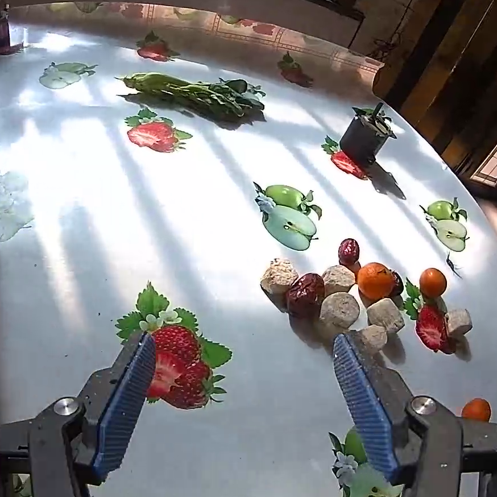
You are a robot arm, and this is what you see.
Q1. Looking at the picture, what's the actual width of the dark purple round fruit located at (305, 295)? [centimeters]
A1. Approx. 3.1 centimeters

